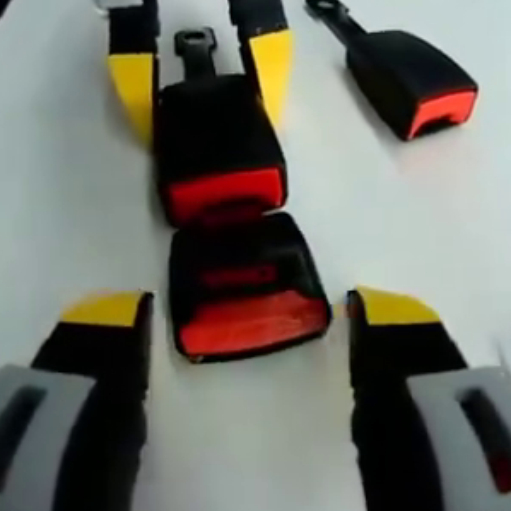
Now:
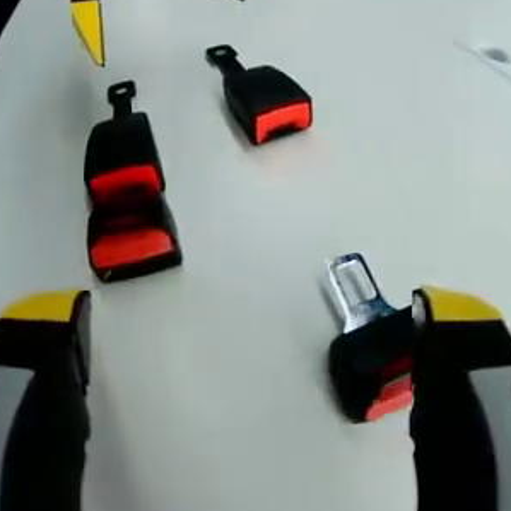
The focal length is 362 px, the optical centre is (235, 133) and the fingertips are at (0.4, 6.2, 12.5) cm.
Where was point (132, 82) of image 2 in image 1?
[210, 31]
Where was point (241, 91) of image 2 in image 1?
[387, 66]
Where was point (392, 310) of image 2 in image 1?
out of view
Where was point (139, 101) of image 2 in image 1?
[222, 57]
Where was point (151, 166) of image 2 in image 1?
[273, 170]
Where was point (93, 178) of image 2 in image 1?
[173, 182]
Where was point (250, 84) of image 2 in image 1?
[394, 57]
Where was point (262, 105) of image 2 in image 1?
[421, 88]
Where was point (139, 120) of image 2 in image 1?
[229, 88]
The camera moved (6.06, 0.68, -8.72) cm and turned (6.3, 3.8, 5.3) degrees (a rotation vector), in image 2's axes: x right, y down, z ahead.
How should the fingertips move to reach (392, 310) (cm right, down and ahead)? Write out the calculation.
In image 1: out of view, so can't triangulate
Depth by eye ≈ 14.9 cm
Right of the camera ≈ 7.6 cm
Down from the camera ≈ 8.6 cm
From the fingertips = (right, down, depth) - fingertips = (7.6, 8.6, 14.9) - (0.4, 6.2, 12.5) = (7.2, 2.4, 2.4) cm
Between the fingers? no
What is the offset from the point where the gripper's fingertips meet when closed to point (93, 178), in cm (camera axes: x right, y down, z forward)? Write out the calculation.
In image 1: (173, 182)
Lens distortion: too large to triangulate
Depth by eye ≈ 20.9 cm
Right of the camera ≈ -8.8 cm
Down from the camera ≈ 2.8 cm
From the fingertips = (right, down, depth) - fingertips = (-8.8, 2.8, 20.9) - (0.4, 6.2, 12.5) = (-9.2, -3.4, 8.4) cm
Between the fingers? no
